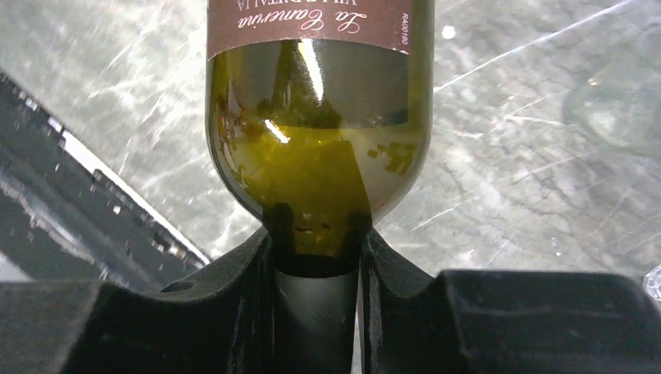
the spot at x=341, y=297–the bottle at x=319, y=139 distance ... 2in
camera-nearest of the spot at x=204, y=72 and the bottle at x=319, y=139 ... the bottle at x=319, y=139
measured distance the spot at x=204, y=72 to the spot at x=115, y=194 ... 4in
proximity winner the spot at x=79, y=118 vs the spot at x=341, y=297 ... the spot at x=341, y=297
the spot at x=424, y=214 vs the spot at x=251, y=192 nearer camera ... the spot at x=251, y=192
